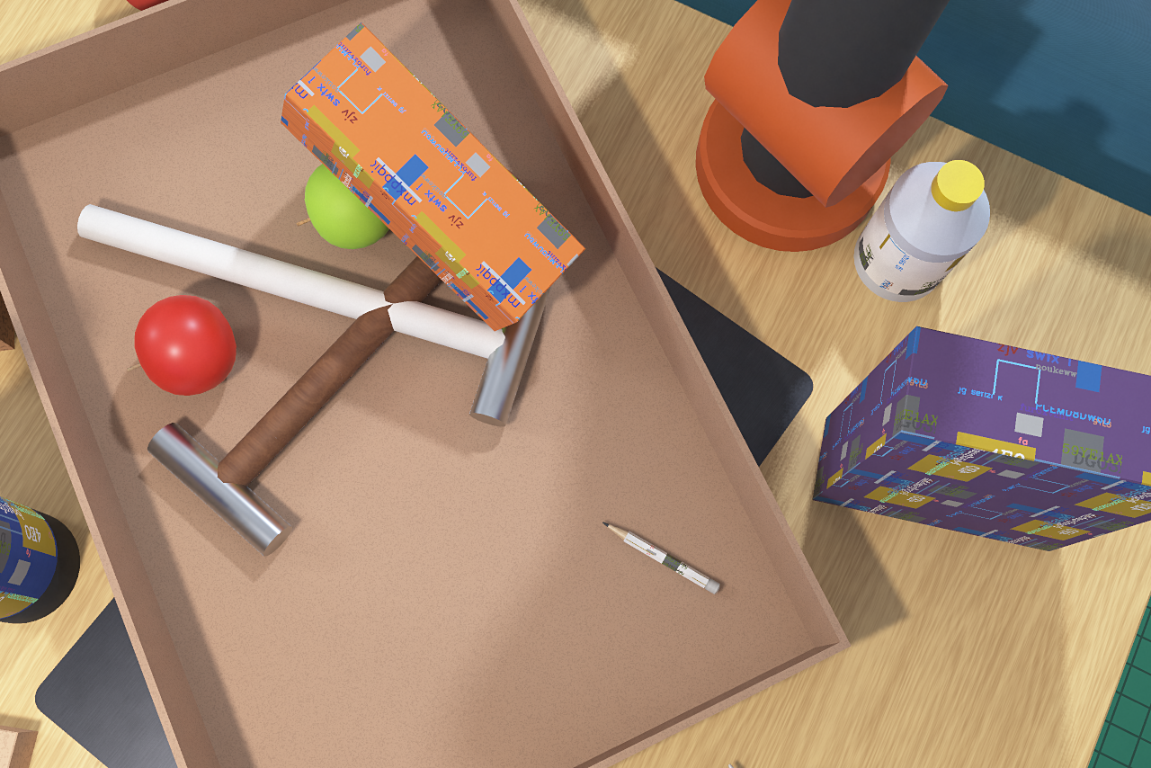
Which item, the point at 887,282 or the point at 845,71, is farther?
the point at 887,282

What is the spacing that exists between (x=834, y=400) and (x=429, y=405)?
0.291m

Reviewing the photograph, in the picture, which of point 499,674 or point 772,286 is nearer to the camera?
point 499,674

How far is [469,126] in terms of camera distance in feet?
2.979

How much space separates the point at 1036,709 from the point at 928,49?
526 mm

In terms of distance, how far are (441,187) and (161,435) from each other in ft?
0.847

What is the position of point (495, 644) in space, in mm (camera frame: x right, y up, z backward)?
(-54, -176, -809)

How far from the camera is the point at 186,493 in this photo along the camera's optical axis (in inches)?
32.67

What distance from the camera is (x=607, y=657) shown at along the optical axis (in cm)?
80.8

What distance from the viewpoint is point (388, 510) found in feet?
2.724

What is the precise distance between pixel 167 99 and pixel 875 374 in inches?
22.18

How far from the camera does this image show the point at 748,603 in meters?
0.820

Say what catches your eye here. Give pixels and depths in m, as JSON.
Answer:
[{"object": "box", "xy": [428, 179], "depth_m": 0.760}]

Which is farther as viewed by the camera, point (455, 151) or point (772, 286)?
point (772, 286)

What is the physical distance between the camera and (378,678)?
2.628 feet

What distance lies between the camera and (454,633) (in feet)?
2.657

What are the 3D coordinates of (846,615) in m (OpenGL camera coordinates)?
(0.186, -0.159, -0.823)

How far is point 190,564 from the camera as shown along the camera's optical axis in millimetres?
817
